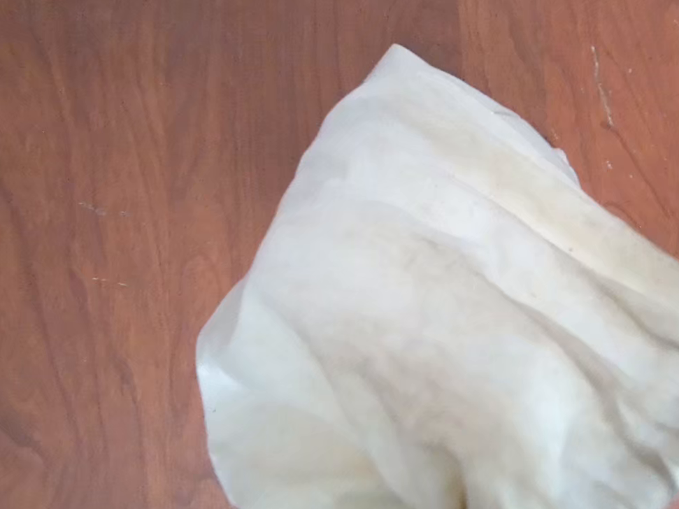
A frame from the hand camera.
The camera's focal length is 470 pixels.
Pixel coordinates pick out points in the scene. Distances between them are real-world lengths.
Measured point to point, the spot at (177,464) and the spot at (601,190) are 29.4 cm apart.
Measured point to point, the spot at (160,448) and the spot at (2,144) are 17.0 cm apart.
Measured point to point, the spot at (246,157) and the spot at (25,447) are 17.6 cm apart.
